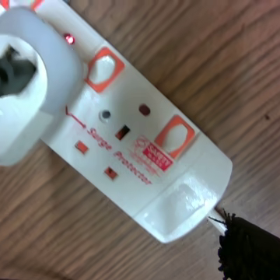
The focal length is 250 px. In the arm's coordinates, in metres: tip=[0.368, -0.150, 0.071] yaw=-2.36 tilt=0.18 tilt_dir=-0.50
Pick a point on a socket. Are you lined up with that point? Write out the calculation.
Socket: pixel (130, 148)
Going straight down, the gripper lands at: (110, 176)
Gap right in the image ≈ 0.011 m
Gap up in the image ≈ 0.017 m
Image right, in the arm's axes = (cos(yaw), sin(yaw)) = (cos(-2.36), sin(-2.36)) = (-0.710, -0.704)
Image up, in the arm's axes = (-sin(yaw), cos(yaw)) = (0.704, -0.710)
Move = gap right * image right + gap up * image up = 0.011 * (-0.710, -0.704) + 0.017 * (0.704, -0.710) = (0.004, -0.020) m
New position = tip + move = (0.368, -0.150) + (0.004, -0.020) = (0.372, -0.170) m
Distance to move = sqrt(0.004^2 + (-0.020)^2) = 0.02040 m
Lined up (within 0.02 m)? 0.02040 >= 0.02, so no
